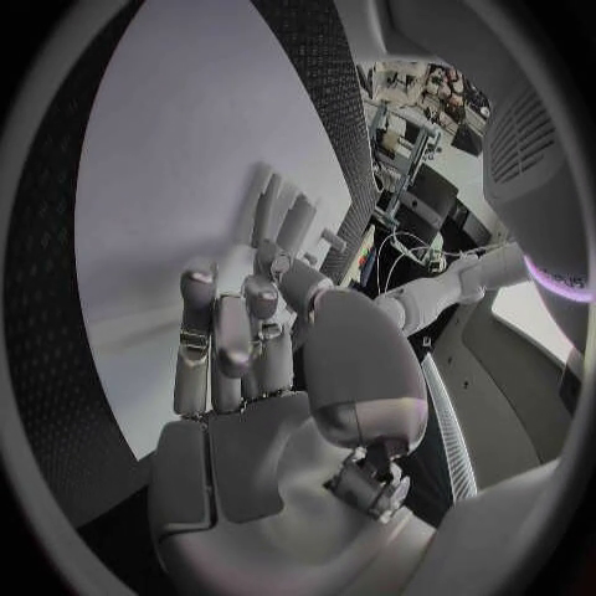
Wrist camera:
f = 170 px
Query: what's the gap in depth from the point at (334, 221) to the point at (436, 354)
Result: 72.4 in
Query: So how far away from us is the point at (322, 154) in this picture?
Result: 6.5 in
Query: Say the depth of the point at (337, 149).
Result: 7.3 in
Query: Estimate the camera's range to the point at (312, 195).
Result: 7.6 in
Query: distance from camera to the point at (232, 174)?
Result: 3.9 in
Query: The point at (283, 190) is how far from the camera?
Result: 5.8 in
Query: I need the actual distance from the point at (312, 195) to the point at (232, 174), not the on-screen one.
Result: 4.7 in
